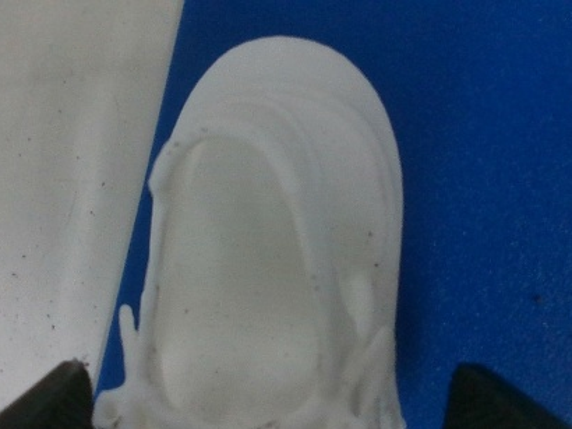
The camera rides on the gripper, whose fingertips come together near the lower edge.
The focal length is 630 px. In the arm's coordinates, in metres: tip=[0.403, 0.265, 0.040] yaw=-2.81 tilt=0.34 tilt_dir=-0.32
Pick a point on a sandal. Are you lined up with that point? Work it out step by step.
Sandal: at (264, 280)
Going straight down, the gripper lands at: (277, 394)
Gap right in the image ≈ -0.005 m
Gap up in the image ≈ 0.023 m
Image right, in the arm's axes = (cos(yaw), sin(yaw)) = (cos(-2.81), sin(-2.81)) = (-0.946, -0.326)
Image up, in the arm's axes = (-sin(yaw), cos(yaw)) = (0.326, -0.946)
Move = gap right × image right + gap up × image up = -0.005 × (-0.946, -0.326) + 0.023 × (0.326, -0.946) = (0.012, -0.020) m
Target = tip + move = (0.403, 0.265) + (0.012, -0.020) = (0.415, 0.245) m
Distance to move = √(0.012² + (-0.020)²) = 0.023 m
Lined up (within 0.02 m)? 0.023 ≥ 0.02, so no
